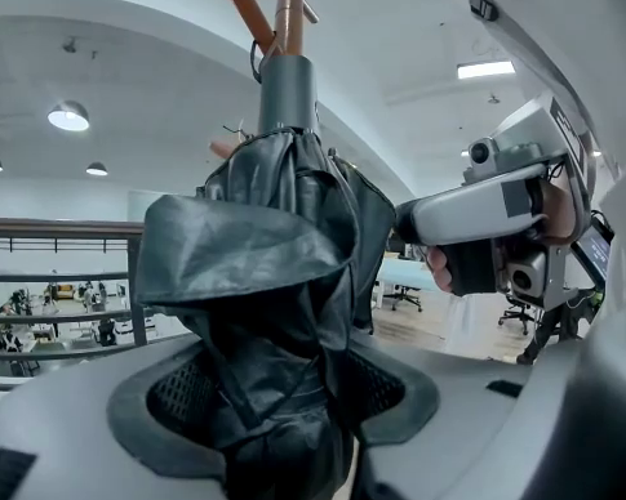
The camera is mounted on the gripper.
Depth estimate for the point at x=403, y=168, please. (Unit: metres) Depth: 3.767 metres.
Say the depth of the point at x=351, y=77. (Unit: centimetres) Its depth is about 189.0 centimetres.
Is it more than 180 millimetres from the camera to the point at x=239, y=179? Nope.
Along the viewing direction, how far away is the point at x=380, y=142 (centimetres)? 270.8 centimetres from the camera.
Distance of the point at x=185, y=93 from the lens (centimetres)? It's roughly 217.6 centimetres from the lens.
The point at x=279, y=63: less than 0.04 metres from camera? Nope.
